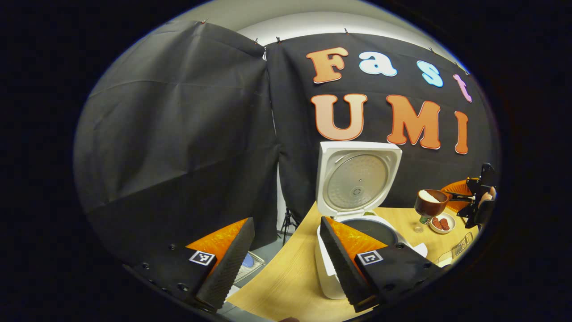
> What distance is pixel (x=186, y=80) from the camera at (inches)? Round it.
About 15 in.
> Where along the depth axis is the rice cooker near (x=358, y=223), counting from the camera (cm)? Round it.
About 40 cm.
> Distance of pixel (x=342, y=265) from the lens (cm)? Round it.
About 7 cm.
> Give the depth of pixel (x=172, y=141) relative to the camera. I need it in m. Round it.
About 0.39 m.
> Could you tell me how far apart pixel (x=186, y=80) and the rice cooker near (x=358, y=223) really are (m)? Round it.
About 0.91 m.
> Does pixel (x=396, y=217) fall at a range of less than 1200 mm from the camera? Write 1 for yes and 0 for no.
1
